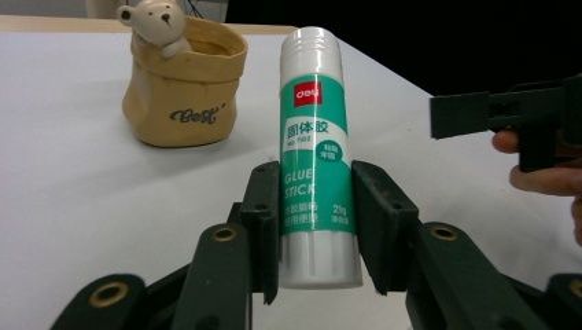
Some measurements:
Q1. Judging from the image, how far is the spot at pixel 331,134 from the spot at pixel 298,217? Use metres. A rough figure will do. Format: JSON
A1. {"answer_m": 0.03}

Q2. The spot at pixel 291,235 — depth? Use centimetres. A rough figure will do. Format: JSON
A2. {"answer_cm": 8}

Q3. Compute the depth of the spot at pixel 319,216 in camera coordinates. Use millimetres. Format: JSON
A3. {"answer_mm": 77}

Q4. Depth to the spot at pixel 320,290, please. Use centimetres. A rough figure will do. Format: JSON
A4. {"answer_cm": 17}

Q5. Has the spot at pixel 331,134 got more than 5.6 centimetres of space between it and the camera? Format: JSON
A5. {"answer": true}

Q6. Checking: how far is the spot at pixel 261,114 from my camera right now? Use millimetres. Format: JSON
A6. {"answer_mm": 302}

